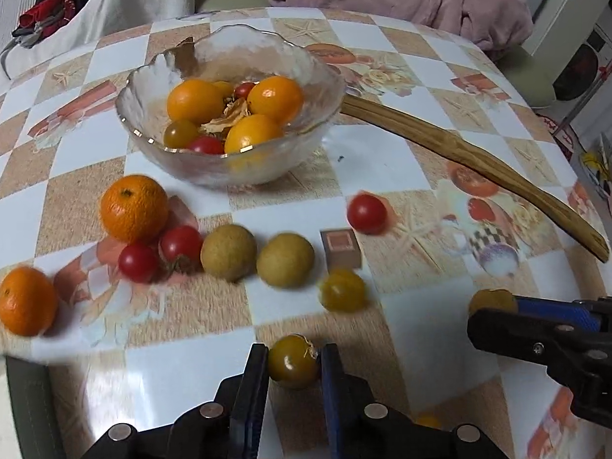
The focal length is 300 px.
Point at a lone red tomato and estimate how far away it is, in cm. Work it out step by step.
Position in the image: (367, 212)
Edges: (367, 193), (367, 234)
Apparent span = 234 - 193 = 41 px
Real span ~ 2.1 cm
Depth = focal length * real span / apparent span = 300 * 2.1 / 41 = 15.4 cm
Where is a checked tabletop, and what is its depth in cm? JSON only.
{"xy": [400, 313], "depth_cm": 15.1}
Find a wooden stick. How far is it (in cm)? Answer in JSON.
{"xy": [479, 158], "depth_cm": 19.3}
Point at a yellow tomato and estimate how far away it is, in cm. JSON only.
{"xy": [292, 368], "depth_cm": 10.9}
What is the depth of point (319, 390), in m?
0.133
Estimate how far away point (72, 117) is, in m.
0.180
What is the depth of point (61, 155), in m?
0.165
